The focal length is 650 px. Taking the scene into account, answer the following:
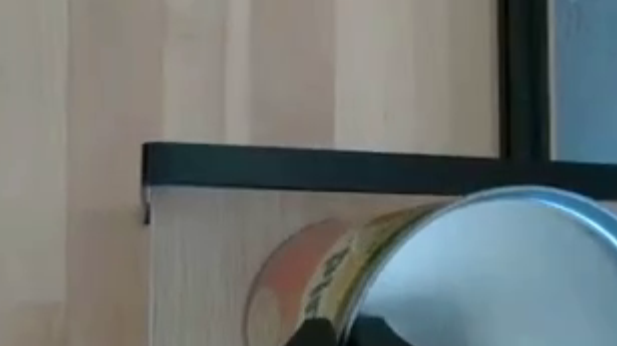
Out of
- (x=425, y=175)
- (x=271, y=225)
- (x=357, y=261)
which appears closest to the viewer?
(x=357, y=261)

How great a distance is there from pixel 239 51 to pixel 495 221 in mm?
251

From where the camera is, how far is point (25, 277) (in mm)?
312

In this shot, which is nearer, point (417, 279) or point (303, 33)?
point (417, 279)

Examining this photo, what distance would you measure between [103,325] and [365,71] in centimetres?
19.6

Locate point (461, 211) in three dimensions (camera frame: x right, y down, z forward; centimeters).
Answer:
(2.8, 0.7, 12.3)

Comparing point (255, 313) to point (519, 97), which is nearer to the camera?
point (255, 313)

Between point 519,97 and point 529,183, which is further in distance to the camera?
point 519,97

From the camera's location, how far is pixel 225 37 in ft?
1.158

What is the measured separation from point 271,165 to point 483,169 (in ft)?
0.194

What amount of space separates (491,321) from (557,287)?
1.5 centimetres

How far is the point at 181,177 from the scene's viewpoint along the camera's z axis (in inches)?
6.38

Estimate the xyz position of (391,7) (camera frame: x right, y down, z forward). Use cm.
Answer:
(4.6, -9.1, 37.8)

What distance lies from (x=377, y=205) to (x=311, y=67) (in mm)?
173

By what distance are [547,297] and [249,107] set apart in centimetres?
24.5

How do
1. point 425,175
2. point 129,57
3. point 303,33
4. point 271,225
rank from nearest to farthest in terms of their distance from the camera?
point 425,175 → point 271,225 → point 129,57 → point 303,33

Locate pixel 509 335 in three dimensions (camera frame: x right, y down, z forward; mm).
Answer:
(38, 31, 124)

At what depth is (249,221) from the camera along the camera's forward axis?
197mm

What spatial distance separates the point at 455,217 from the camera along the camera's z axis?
123 mm

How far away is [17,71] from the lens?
1.064 ft

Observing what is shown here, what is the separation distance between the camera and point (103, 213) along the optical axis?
326 mm

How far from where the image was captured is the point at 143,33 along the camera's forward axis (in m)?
0.342

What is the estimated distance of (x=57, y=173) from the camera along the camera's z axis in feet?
1.059
